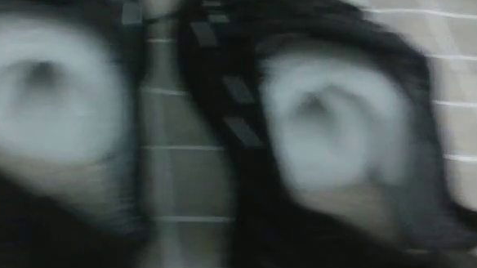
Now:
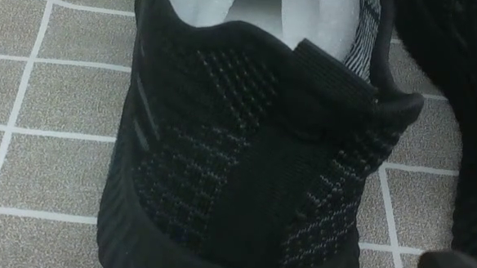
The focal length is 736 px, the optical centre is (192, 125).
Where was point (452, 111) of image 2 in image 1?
[226, 158]
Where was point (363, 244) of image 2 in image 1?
out of view
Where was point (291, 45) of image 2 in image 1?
[76, 127]
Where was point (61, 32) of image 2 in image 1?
out of view
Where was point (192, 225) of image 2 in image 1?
out of view
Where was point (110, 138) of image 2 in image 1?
out of view
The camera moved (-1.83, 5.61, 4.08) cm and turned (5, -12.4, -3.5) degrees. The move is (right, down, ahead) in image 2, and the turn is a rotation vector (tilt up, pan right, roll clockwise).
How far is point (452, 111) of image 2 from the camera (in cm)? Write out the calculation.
In image 1: (226, 158)
Lens distortion: small
Corrected for the turn = (226, 158) rotated by (-5, 12.4, 3.5) degrees = (387, 232)
Shift in y = 232 - 111 = 121 px
Pixels from centre = 232 - 125 = 107 px
Depth = (focal length * move down - pixels from centre * move ahead) / shift = (736 * 5.61 - 107 * 4.08) / 121 = (4128.96 - 436.56) / 121 = 3692.4 / 121 = 30.5 cm
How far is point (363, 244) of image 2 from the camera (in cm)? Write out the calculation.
In image 1: out of view, so can't triangulate
Depth ~ 26.1 cm
